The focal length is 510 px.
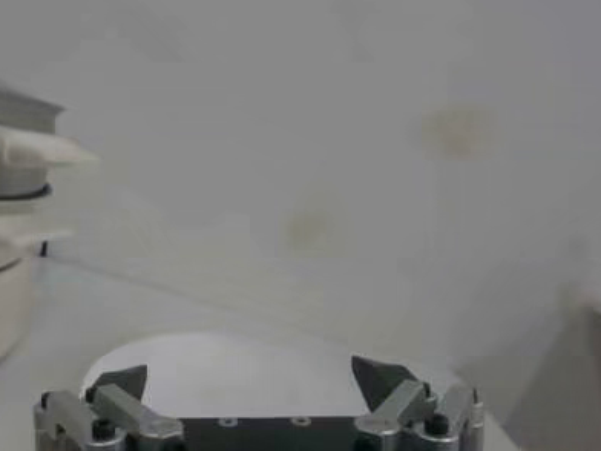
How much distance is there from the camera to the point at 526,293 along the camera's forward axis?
733mm

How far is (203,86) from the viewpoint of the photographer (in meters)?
0.673

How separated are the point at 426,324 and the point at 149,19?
1.847ft

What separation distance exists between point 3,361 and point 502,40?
26.57 inches

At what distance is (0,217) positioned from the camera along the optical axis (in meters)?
0.321

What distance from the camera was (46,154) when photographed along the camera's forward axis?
0.312 metres

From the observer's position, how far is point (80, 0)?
66.6 cm

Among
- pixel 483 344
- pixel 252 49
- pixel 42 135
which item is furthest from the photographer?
pixel 483 344

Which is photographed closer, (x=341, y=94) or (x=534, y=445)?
(x=341, y=94)

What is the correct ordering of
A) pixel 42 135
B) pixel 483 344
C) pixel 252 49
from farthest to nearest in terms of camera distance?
pixel 483 344, pixel 252 49, pixel 42 135

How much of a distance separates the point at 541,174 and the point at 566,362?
0.875ft

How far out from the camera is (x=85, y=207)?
684 millimetres

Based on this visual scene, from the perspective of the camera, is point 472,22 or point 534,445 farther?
point 534,445

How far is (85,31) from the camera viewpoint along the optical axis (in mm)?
669

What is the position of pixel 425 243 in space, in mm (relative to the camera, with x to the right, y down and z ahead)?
(166, 25, 716)

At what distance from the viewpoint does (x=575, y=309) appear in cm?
73.9

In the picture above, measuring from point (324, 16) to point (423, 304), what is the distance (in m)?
0.407

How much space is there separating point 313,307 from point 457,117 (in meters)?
0.315

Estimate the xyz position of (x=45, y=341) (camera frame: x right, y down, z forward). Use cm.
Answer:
(-24.8, 11.2, 45.6)

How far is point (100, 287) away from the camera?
2.100ft

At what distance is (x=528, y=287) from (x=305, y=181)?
33.6 cm

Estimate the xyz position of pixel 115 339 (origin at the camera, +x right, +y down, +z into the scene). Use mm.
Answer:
(-195, 120, 507)
